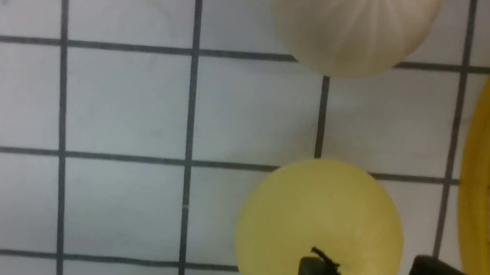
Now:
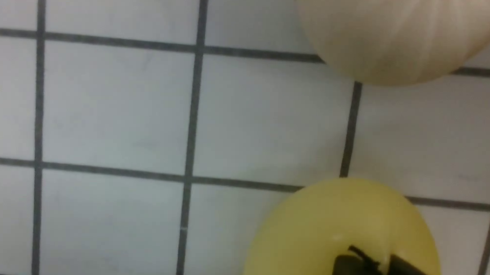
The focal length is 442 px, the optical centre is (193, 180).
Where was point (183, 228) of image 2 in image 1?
[185, 206]
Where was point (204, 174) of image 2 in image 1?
[202, 158]
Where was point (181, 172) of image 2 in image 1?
[182, 157]
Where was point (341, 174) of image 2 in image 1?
[316, 155]
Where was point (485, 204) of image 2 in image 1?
[437, 177]
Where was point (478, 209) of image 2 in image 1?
[431, 182]
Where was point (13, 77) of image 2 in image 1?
[40, 80]
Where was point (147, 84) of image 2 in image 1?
[152, 83]
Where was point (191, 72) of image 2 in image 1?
[188, 72]
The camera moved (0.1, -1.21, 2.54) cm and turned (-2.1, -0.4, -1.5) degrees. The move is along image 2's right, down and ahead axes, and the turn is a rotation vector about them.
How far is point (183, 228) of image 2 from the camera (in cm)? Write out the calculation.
Same point in image 1: (185, 206)
Lens distortion: small
Without the rotation = (185, 206) rotated by (2.1, 0.4, 1.5) degrees = (188, 190)
Parallax in y = 190 − 228 = -38 px
Pixels from centre = 190 − 180 = 10 px
Depth = (focal length × move down − pixels from centre × move ahead) / parallax = (442 × (-1.21) − 10 × 2.54) / (-38) = (-534.82 − 25.4) / (-38) = -560.22 / (-38) = 14.7 cm
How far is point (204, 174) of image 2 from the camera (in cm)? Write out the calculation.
Same point in image 1: (202, 158)
Lens distortion: small
Without the rotation = (202, 158) rotated by (2.1, 0.4, 1.5) degrees = (206, 142)
Parallax in y = 142 − 174 = -32 px
Pixels from centre = 142 − 180 = -38 px
Depth = (focal length × move down − pixels from centre × move ahead) / parallax = (442 × (-1.21) − (-38) × 2.54) / (-32) = (-534.82 − (-96.52)) / (-32) = -438.3 / (-32) = 13.7 cm
